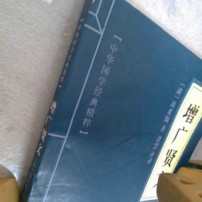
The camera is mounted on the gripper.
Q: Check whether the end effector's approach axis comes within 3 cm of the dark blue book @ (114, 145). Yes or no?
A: yes
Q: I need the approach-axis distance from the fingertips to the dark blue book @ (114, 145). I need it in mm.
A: 16
